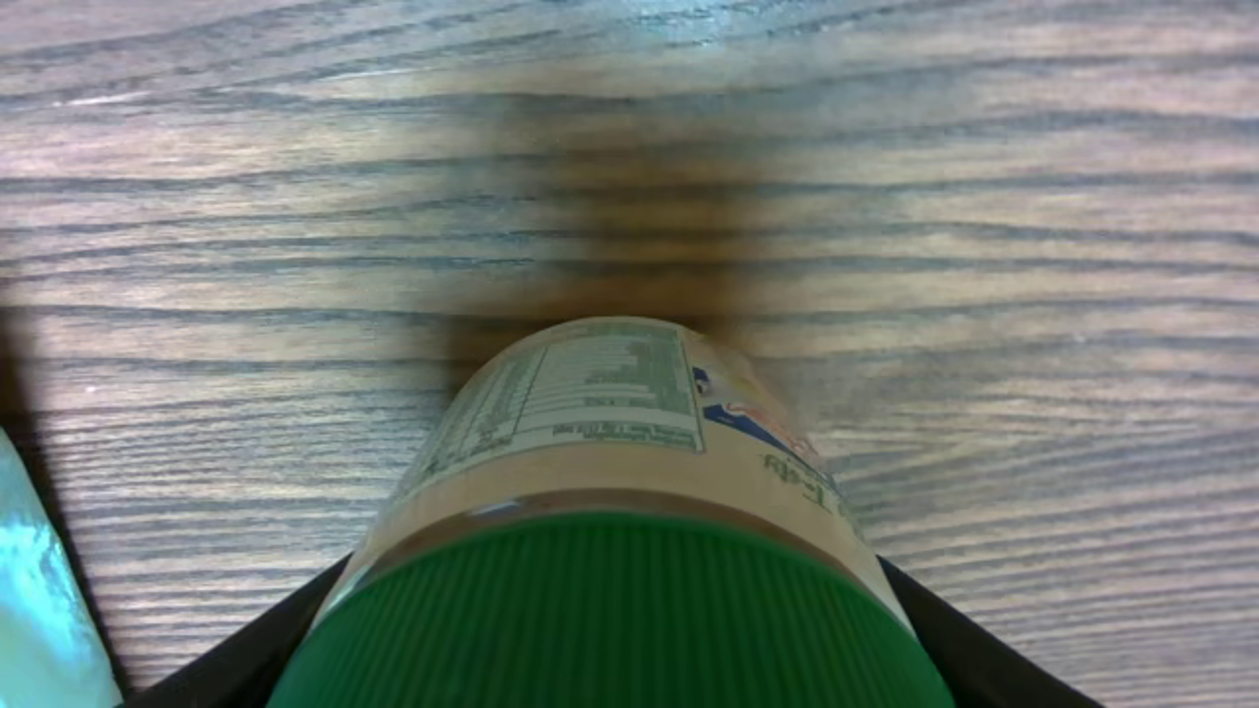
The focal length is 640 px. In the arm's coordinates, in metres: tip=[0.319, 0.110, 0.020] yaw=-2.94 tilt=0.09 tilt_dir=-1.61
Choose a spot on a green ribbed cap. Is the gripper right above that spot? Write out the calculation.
Green ribbed cap: pixel (610, 610)
Where the gripper would land: (621, 486)
Gap right in the image ≈ -0.002 m
Gap up in the image ≈ 0.025 m, ignoring height (the point only appears below the landing spot because of the viewpoint)
Image right, in the arm's axes = (cos(yaw), sin(yaw)) = (cos(-2.94), sin(-2.94)) = (-0.980, -0.200)
Image up, in the arm's axes = (-sin(yaw), cos(yaw)) = (0.200, -0.980)
Move = gap right × image right + gap up × image up = -0.002 × (-0.980, -0.200) + 0.025 × (0.200, -0.980) = (0.007, -0.024) m
New position = tip + move = (0.319, 0.110) + (0.007, -0.024) = (0.326, 0.086) m
Distance to move = √(0.007² + (-0.024)²) = 0.025 m
Lined up (within 0.02 m)? 0.025 ≥ 0.02, so no
